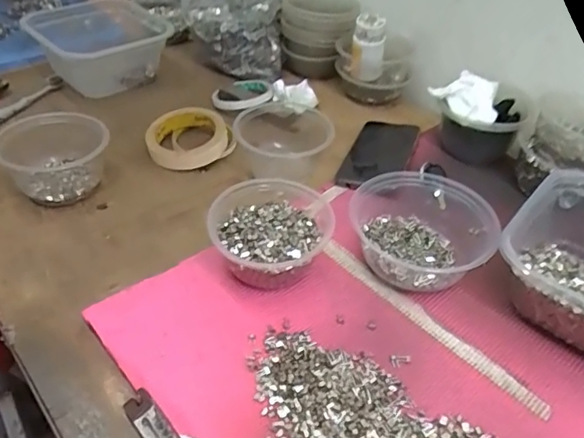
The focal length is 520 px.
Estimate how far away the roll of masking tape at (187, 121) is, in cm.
65.6
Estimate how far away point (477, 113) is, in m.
0.62
